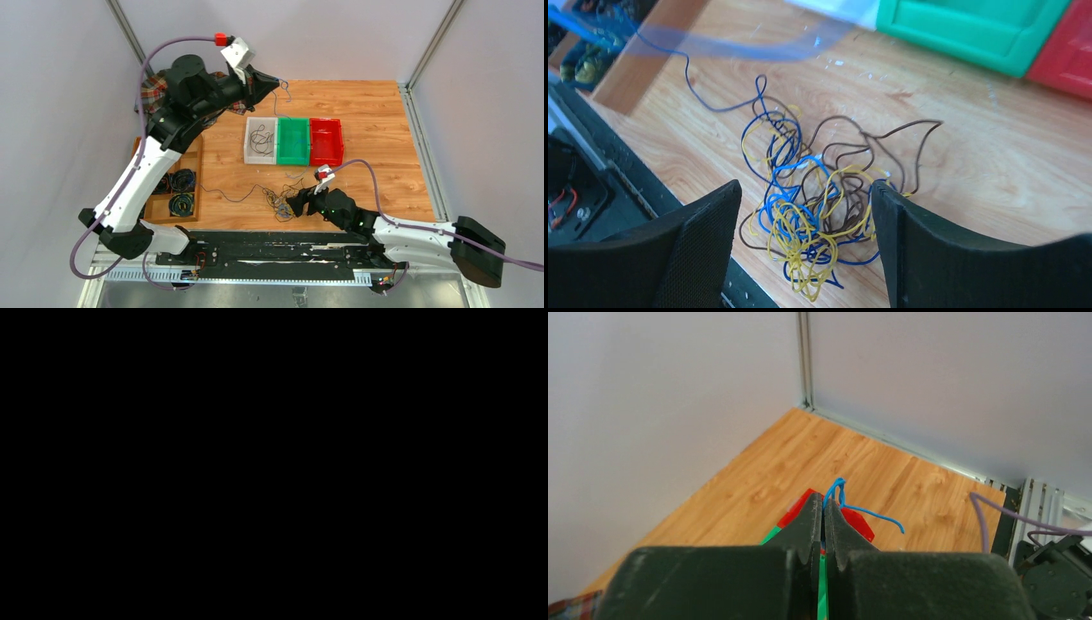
[request] In this image, which is closer: pixel (x=1069, y=553) or pixel (x=889, y=459)?
[reply] pixel (x=1069, y=553)
[request] How far into the scene is pixel (x=688, y=465), counting from the camera?
[reply] 687 mm
[request] Is pixel (x=988, y=369) farther from the camera than pixel (x=887, y=361)? True or false?
[reply] false
[request] how much behind pixel (x=1065, y=541) is pixel (x=1078, y=477)
[reply] 318 mm
[request] How distant is pixel (x=889, y=459) from pixel (x=1065, y=541)?
[reply] 481 mm
[request] How far apart, point to point, are pixel (x=688, y=465) and pixel (x=1078, y=477)?
[reply] 975 mm
[request] Not the pixel distance, the real one: how far is pixel (x=887, y=361) from pixel (x=988, y=369)?
[reply] 250 mm
